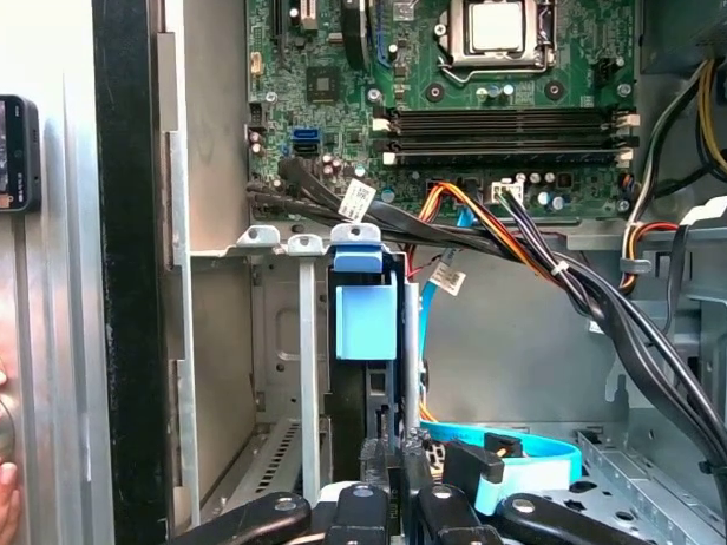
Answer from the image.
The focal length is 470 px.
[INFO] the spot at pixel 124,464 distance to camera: 151 mm
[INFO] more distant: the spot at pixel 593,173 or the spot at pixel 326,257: the spot at pixel 593,173
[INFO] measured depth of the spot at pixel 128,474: 152 mm
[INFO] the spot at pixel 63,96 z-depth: 322 mm
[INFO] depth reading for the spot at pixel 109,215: 148 mm
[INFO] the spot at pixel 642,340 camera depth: 223 mm
